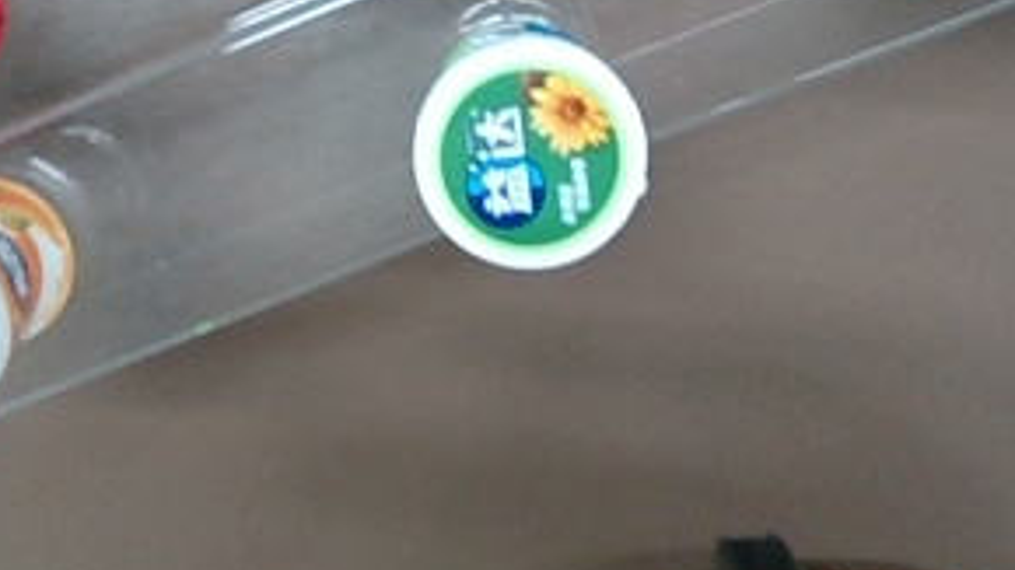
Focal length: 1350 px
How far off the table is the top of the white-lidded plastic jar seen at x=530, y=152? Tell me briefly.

It reaches 232 mm.

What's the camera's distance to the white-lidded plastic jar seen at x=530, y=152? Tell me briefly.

The camera is 317 mm from the white-lidded plastic jar seen at x=530, y=152.

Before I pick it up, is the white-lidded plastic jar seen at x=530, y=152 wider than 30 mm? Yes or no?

yes

